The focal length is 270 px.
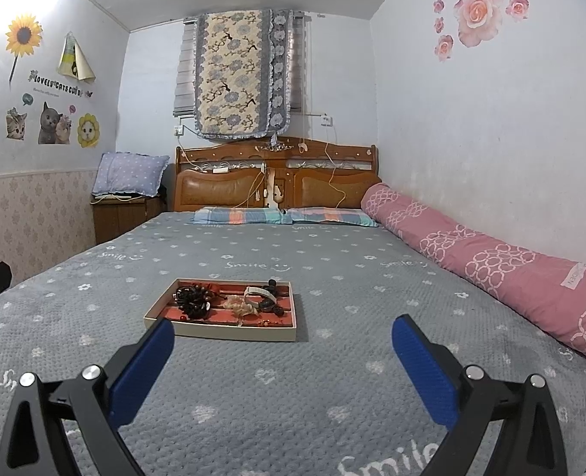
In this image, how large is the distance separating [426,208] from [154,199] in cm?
200.6

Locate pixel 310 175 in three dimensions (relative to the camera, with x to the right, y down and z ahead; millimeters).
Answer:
(148, -523, 2178)

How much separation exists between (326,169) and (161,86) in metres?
1.78

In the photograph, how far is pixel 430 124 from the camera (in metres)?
1.37

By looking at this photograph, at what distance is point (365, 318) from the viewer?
1.977ft

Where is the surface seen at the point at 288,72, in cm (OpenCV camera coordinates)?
(-2.9, -143.2, 198.7)

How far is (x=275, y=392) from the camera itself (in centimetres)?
37.2

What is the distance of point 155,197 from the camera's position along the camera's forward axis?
1.97 metres

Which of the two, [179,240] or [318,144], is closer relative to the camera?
[179,240]

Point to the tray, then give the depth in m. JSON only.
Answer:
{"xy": [234, 331], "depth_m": 0.498}

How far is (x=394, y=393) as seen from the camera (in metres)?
0.35

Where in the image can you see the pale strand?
(242, 306)

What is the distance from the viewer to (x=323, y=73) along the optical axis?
82.25 inches

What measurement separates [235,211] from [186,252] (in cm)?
82.7

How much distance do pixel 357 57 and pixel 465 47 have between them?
1438mm

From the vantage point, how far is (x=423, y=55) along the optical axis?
4.175ft

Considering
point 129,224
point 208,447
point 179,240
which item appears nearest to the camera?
point 208,447

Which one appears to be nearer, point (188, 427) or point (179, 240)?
point (188, 427)

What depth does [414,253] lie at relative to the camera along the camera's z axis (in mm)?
1161
